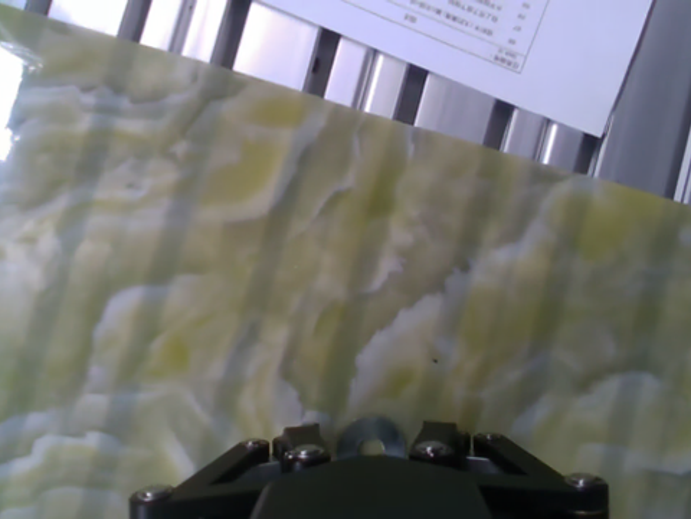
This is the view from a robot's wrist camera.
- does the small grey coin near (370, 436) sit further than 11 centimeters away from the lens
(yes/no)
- yes
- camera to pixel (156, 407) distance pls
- From the lens, pixel (156, 407) is about 26.7 centimeters away.
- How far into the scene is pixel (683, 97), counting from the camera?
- Pixel (683, 97) is at a depth of 27.2 centimeters.
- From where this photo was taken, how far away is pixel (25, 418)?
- The camera is separated from pixel (25, 418) by 26.7 centimeters.
